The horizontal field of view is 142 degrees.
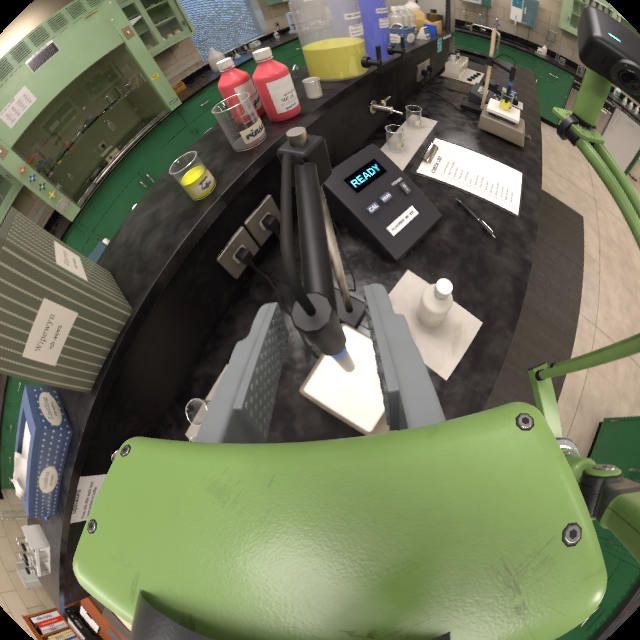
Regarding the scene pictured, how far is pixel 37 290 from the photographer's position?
175 millimetres

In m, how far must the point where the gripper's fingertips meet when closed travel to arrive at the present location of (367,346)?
0.243

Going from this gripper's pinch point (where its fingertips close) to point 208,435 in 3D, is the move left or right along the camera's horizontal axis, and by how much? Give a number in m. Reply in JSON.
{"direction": "left", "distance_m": 0.036}

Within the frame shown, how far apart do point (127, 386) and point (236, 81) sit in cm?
62.9

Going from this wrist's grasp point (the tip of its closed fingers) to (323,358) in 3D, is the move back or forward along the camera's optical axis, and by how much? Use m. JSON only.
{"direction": "forward", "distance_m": 0.237}

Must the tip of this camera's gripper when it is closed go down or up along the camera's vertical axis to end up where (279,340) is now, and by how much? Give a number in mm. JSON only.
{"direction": "down", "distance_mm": 20}

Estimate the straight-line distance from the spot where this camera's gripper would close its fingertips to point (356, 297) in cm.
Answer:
37.6

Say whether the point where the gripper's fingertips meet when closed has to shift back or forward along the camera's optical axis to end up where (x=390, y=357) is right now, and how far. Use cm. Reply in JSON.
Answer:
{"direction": "back", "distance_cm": 6.6}

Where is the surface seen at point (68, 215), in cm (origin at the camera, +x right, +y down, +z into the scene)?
(-179.6, -74.6, 110.9)

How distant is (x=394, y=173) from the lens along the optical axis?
1.629 ft

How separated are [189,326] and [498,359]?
61.6 cm

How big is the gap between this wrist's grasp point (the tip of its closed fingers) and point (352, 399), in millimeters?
246

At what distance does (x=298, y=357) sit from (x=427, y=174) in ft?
1.882

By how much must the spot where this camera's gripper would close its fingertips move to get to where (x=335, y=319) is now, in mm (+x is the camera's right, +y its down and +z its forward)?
(4, 10, -41)

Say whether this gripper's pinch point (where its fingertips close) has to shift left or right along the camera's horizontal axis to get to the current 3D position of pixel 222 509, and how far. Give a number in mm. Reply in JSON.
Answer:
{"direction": "left", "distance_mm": 20}

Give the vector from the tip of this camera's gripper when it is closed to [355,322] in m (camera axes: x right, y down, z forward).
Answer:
(0.063, 0.015, 0.326)

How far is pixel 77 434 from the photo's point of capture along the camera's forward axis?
0.288 metres

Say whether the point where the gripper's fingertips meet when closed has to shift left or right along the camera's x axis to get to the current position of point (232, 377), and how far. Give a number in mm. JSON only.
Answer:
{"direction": "left", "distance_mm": 34}

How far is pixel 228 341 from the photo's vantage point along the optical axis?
0.542 m

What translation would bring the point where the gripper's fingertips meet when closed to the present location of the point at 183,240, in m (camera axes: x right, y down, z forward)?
(-0.213, -0.112, 0.202)
